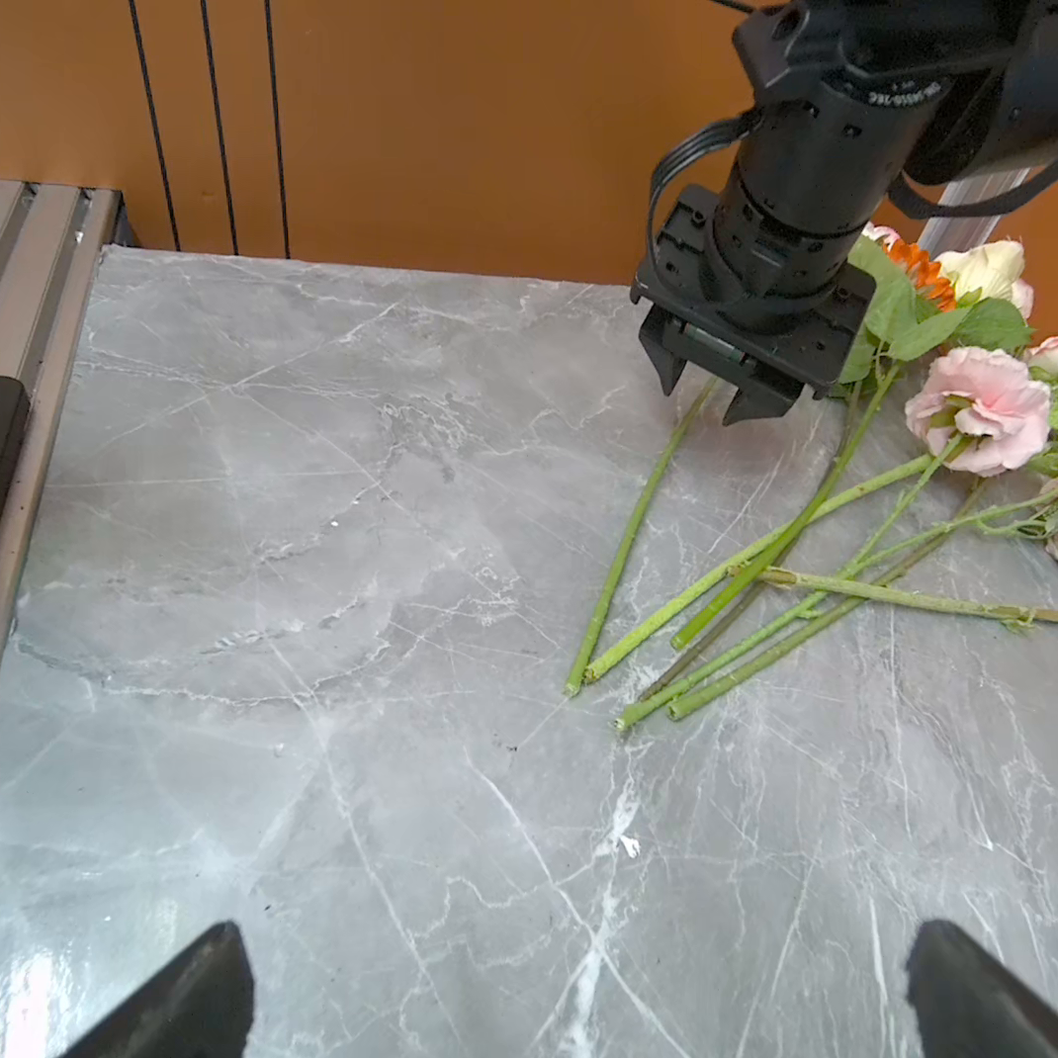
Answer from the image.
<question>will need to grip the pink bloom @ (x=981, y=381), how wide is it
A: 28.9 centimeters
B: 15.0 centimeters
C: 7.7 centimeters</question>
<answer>C</answer>
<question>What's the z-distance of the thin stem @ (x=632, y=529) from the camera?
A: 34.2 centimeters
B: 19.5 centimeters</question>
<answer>A</answer>
